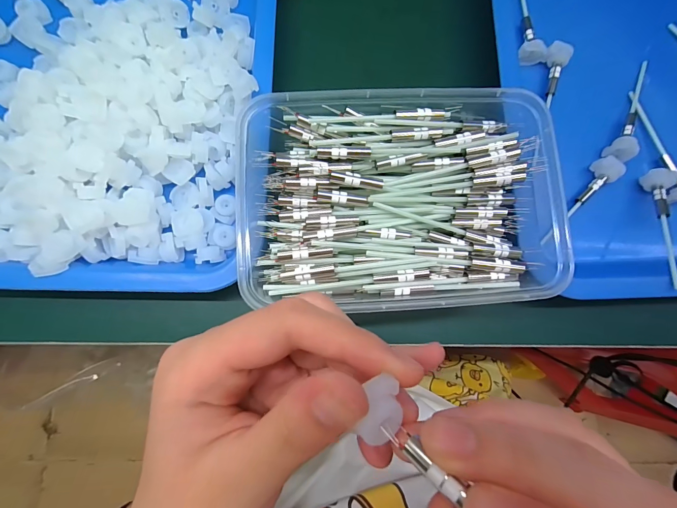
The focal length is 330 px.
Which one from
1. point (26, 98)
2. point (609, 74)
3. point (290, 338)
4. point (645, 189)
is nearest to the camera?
point (290, 338)

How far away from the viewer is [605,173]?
22.9cm

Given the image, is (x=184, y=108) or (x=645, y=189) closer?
(x=184, y=108)

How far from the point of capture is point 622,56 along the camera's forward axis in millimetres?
330

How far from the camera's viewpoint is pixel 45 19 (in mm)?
231

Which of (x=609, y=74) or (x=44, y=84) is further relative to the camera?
(x=609, y=74)

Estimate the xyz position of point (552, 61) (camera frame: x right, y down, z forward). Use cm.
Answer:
(15.7, -14.2, 24.1)

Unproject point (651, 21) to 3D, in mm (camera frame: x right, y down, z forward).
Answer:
(299, -222, 313)

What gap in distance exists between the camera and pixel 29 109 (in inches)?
7.42

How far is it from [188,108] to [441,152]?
0.157 m

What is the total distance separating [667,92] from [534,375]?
2.721ft

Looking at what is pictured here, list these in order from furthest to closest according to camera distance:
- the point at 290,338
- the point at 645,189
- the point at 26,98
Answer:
the point at 645,189 > the point at 26,98 > the point at 290,338

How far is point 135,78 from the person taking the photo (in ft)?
0.657

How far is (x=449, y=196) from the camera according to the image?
180 mm

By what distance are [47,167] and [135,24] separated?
0.107m

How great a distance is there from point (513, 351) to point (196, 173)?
957mm

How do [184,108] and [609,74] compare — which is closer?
[184,108]

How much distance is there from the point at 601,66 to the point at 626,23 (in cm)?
4.0

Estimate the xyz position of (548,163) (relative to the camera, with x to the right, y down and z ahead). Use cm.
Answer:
(11.3, -4.9, 17.7)

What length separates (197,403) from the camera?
0.329 feet

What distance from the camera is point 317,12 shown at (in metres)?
0.255

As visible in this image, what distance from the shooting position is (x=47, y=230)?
0.184 m

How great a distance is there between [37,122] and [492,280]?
0.885 feet
